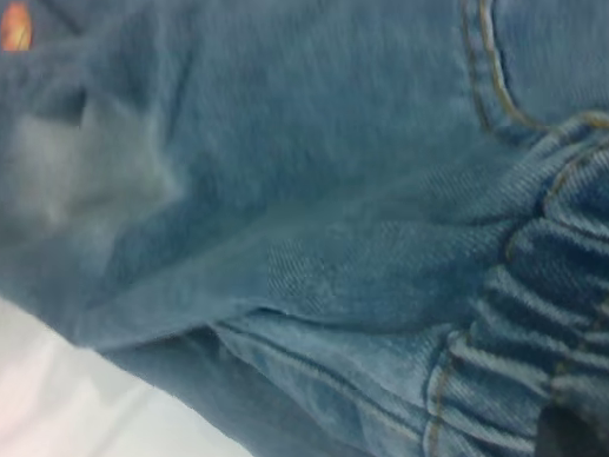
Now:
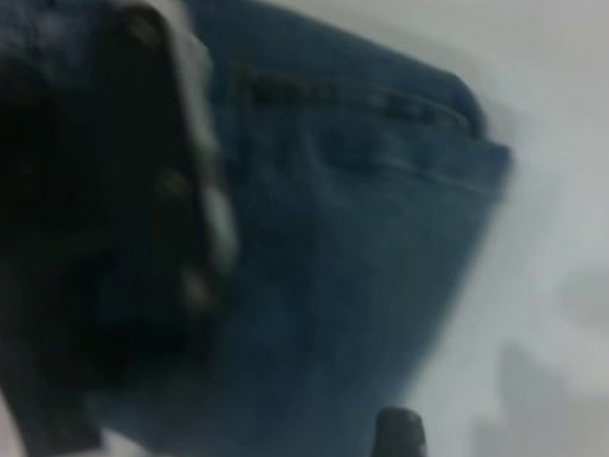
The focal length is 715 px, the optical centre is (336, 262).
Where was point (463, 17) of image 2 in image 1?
out of view
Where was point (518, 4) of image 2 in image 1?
out of view
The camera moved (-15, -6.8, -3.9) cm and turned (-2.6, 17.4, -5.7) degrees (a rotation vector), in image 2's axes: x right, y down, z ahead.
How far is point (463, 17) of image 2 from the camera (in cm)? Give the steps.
In image 1: out of view, so can't triangulate
Estimated depth ≈ 35.6 cm
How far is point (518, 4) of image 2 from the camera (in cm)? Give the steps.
In image 1: out of view, so can't triangulate
Estimated depth ≈ 35.0 cm
